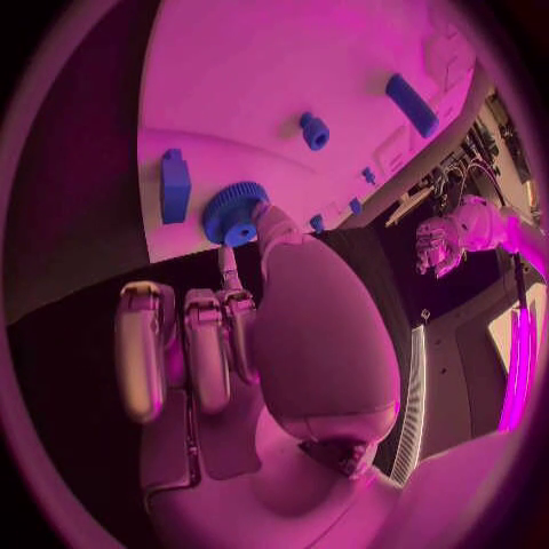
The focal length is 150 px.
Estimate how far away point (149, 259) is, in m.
0.12
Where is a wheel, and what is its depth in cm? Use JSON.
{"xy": [237, 213], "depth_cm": 11.3}
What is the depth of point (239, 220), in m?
0.11
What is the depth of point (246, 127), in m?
0.06
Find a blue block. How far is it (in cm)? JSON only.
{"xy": [174, 187], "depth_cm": 5.6}
